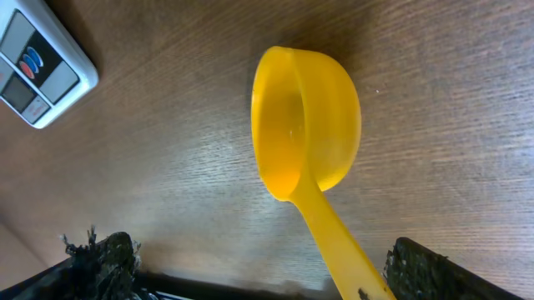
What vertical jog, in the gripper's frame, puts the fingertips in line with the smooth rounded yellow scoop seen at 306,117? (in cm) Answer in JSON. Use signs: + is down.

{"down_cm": -4.1}

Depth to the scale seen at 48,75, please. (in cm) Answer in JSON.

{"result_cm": 21.6}

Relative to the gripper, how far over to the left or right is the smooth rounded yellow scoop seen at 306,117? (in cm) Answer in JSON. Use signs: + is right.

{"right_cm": 1.5}

